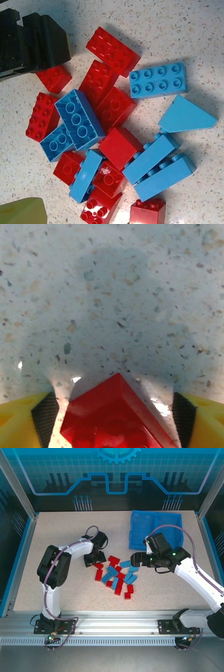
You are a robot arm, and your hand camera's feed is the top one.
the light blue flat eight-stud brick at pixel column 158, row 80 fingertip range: 19.2cm.
